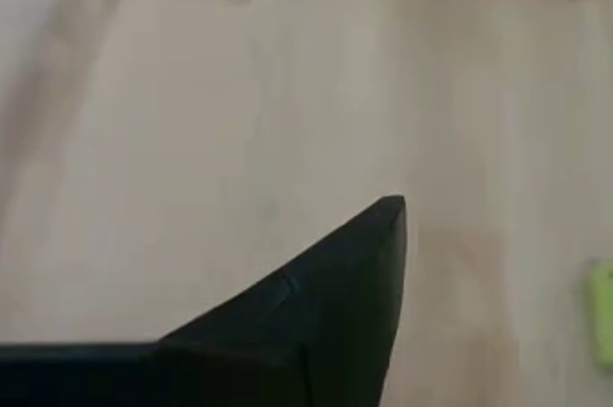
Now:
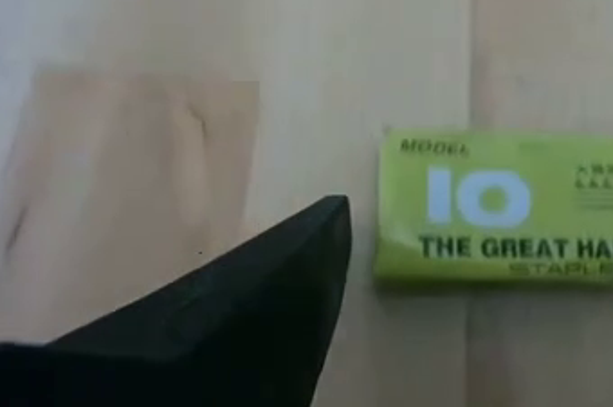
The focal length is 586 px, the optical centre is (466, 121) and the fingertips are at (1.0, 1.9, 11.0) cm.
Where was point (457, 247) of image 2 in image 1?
out of view
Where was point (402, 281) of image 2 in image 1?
out of view
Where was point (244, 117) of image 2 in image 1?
[496, 260]
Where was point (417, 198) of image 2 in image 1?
out of view
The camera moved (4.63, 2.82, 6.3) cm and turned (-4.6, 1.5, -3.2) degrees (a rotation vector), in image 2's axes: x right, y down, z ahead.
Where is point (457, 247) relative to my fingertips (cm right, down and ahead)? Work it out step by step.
Same point in image 1: out of view, so can't triangulate
Depth ≈ 10.1 cm
Right of the camera = (x - centre x) · depth / focal length = (457 - 466) · 10.1 / 586 = -0.2 cm
Down from the camera = (y - centre y) · depth / focal length = (247 - 121) · 10.1 / 586 = 2.2 cm
Offset = (right, down, depth) - fingertips = (-0.2, 2.2, 10.1) - (1.0, 1.9, 11.0) = (-1.2, 0.3, -0.9) cm
Between the fingers? yes
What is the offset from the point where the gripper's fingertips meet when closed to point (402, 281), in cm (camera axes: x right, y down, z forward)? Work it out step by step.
Same point in image 1: out of view, so can't triangulate
Depth ≈ 10.3 cm
Right of the camera = (x - centre x) · depth / focal length = (402 - 466) · 10.3 / 586 = -1.1 cm
Down from the camera = (y - centre y) · depth / focal length = (281 - 121) · 10.3 / 586 = 2.8 cm
Offset = (right, down, depth) - fingertips = (-1.1, 2.8, 10.3) - (1.0, 1.9, 11.0) = (-2.1, 0.9, -0.7) cm
Between the fingers? maybe
